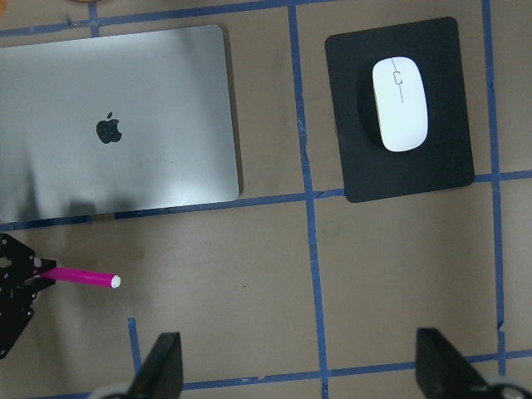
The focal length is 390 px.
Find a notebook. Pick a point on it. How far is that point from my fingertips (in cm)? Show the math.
Where the fingertips would meet: at (296, 338), depth: about 16.0 cm
Notebook: at (115, 122), depth: about 47.5 cm
Ahead = object depth - fingertip depth = 47.5 - 16.0 = 31.5 cm
Right of the fingertips: about -19.9 cm
Down from the fingertips: about -15.2 cm
Straight-line distance = sqrt(ahead^2 + right^2 + down^2) = sqrt(31.5^2 + (-19.9)^2 + (-15.2)^2) = 40.2 cm
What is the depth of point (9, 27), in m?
0.47
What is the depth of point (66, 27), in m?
0.47
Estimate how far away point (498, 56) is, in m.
0.47
